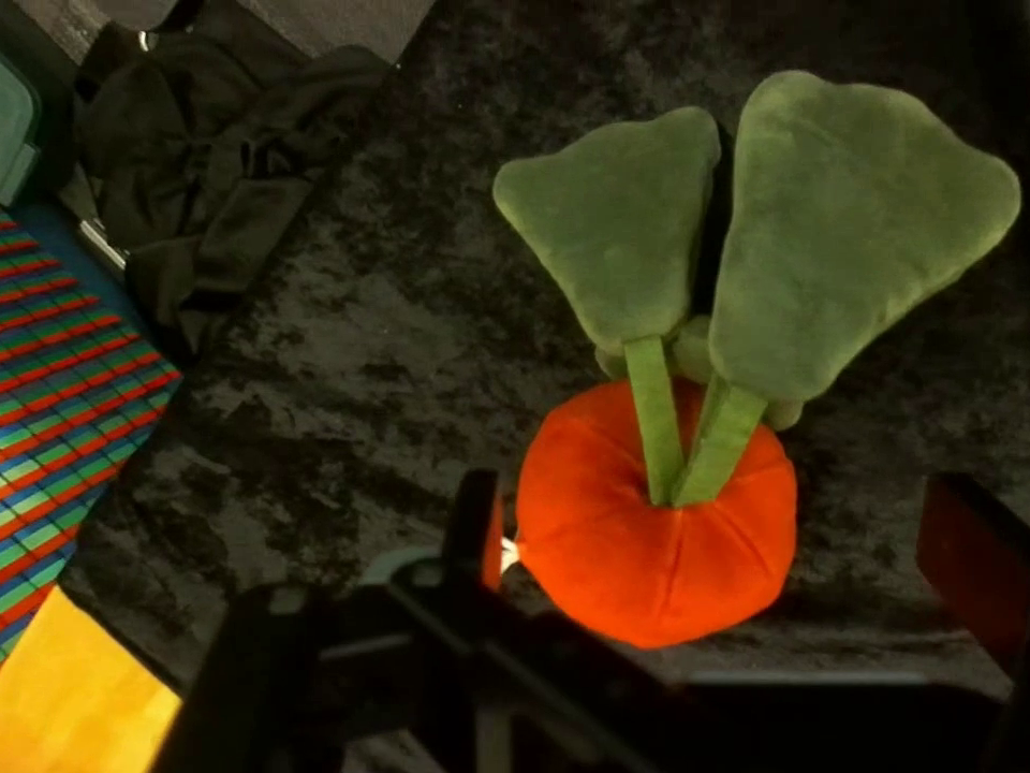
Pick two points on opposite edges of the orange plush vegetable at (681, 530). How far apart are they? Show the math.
Real size ~ 7.4 cm
Edges: (519, 478), (789, 565)
Size in pixels = sqrt((789 - 519)**2 + (565 - 478)**2) = 284 px
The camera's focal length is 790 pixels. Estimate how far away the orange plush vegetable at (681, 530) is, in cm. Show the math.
Distance = focal length * real size / size in pixels = 790 * 7.4 / 284 = 20.6 cm
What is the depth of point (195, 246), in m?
1.225
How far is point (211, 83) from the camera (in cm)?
114.0
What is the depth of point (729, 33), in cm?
22.0
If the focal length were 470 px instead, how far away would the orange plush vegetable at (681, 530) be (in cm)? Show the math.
Distance = focal length * real size / size in pixels = 470 * 7.4 / 284 = 12.2 cm
